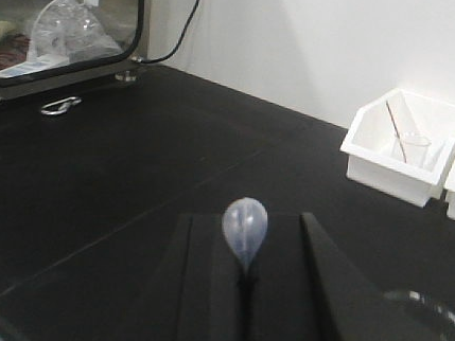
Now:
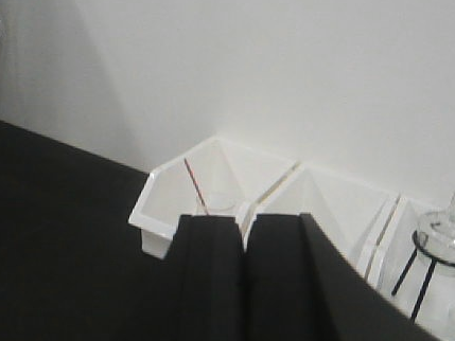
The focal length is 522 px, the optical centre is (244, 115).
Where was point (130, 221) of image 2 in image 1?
[342, 149]
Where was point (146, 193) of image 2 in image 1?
[356, 126]
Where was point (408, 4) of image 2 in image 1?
out of view
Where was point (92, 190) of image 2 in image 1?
[286, 131]
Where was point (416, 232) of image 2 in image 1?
out of view
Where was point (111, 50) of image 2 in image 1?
[302, 10]
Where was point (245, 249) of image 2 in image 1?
on the gripper
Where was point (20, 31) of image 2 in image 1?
out of view
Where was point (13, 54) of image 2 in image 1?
[207, 15]
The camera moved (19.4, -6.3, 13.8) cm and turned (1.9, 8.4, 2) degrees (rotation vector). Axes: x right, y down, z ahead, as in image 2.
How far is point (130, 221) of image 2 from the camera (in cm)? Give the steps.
Match in image 1: (342, 149)
Lens distortion: small
Without the rotation = (342, 149) rotated by (-1.9, -8.4, -2) degrees = (266, 164)
Disparity in x = 266 - 130 = 136 px
Pixels from centre = 266 - 244 = 22 px
Depth = (focal length * move right - pixels from centre * move ahead) / disparity = (522 * 19.4 - 22 * 13.8) / 136 = (10126.8 - 303.6) / 136 = 9823.2 / 136 = 72.2 cm
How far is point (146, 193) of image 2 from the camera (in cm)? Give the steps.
Match in image 1: (356, 126)
Lens distortion: small
Without the rotation = (356, 126) rotated by (-1.9, -8.4, -2) degrees = (279, 140)
Disparity in x = 279 - 146 = 133 px
Pixels from centre = 279 - 244 = 35 px
Depth = (focal length * move right - pixels from centre * move ahead) / disparity = (522 * 19.4 - 35 * 13.8) / 133 = (10126.8 - 483) / 133 = 9643.8 / 133 = 72.5 cm
